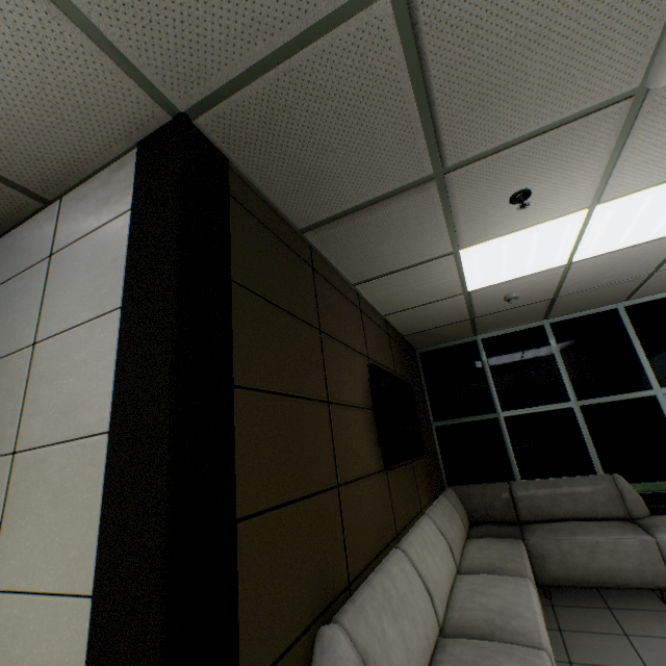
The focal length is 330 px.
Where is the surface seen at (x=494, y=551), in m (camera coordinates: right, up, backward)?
(1.67, -2.25, -3.43)

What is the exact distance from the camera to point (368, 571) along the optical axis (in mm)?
2082

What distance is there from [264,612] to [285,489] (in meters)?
0.43

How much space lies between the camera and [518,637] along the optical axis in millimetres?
2029

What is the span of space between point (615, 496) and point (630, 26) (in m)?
4.80

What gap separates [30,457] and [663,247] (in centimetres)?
506

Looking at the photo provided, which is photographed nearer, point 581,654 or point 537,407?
point 581,654

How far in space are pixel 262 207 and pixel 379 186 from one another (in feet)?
2.38

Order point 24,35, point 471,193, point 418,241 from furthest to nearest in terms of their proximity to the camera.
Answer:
point 418,241 → point 471,193 → point 24,35

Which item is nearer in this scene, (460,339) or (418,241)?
(418,241)

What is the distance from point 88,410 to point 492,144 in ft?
7.66

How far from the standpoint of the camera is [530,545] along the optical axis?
12.5 ft

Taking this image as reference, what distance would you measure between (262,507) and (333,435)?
0.80 meters

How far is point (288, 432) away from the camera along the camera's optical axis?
1.67 m

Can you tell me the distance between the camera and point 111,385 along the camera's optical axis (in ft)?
4.08

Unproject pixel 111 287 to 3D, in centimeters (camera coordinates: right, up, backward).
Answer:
(-94, 19, -141)

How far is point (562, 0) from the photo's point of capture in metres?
1.26

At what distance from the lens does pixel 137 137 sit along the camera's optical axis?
5.15ft

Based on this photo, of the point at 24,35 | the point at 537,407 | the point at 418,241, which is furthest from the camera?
the point at 537,407

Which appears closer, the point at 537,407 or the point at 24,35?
the point at 24,35

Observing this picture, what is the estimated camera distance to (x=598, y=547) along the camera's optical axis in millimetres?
3562

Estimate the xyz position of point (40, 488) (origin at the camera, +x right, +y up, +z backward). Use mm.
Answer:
(-1117, -593, -1270)

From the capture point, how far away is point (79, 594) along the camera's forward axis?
1044 millimetres
